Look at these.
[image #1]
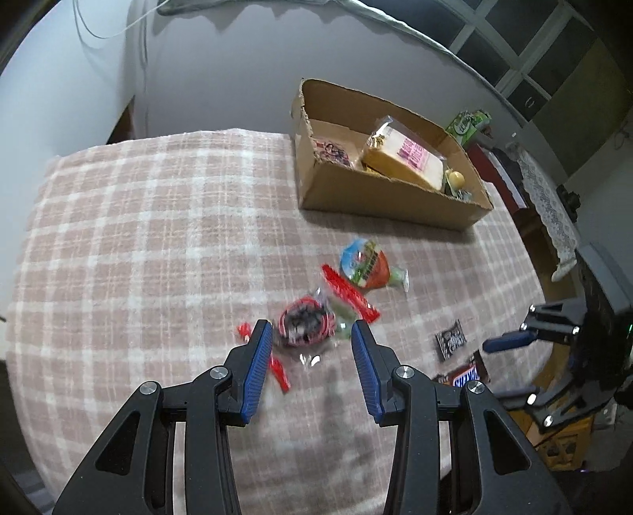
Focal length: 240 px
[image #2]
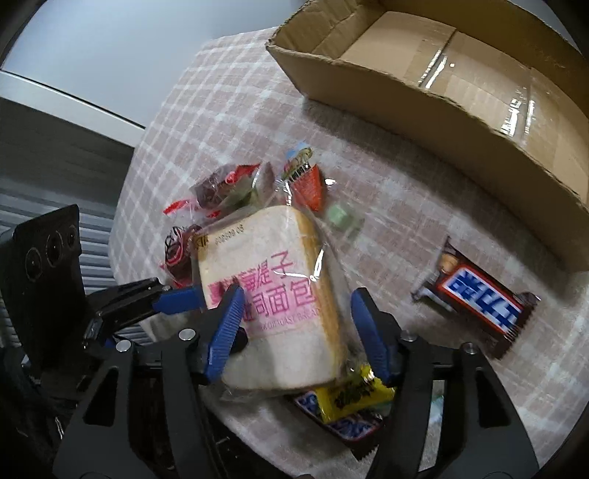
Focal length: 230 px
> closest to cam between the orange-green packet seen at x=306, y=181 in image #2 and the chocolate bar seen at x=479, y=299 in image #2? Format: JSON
{"result": "chocolate bar"}
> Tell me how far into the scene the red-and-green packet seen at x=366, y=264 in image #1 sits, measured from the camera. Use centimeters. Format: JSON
{"result_cm": 20.3}
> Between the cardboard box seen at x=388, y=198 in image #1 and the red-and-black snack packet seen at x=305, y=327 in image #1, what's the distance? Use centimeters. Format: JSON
{"result_cm": 14.3}
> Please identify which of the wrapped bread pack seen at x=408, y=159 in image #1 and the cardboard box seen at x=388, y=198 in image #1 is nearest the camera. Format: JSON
{"result": "cardboard box"}
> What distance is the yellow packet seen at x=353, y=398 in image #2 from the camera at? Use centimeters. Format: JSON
{"result_cm": 9.5}
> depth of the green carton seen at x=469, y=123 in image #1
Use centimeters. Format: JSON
{"result_cm": 68.4}
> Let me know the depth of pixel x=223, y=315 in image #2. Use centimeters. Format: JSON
{"result_cm": 8.6}
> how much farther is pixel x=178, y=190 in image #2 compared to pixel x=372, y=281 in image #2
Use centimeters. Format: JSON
{"result_cm": 9.7}
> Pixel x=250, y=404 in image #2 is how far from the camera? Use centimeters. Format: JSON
{"result_cm": 14.5}
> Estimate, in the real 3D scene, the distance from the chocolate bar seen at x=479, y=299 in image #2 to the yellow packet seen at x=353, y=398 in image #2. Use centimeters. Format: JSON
{"result_cm": 8.3}
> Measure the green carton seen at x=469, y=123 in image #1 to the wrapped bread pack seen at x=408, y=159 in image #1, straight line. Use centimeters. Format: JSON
{"result_cm": 77.3}
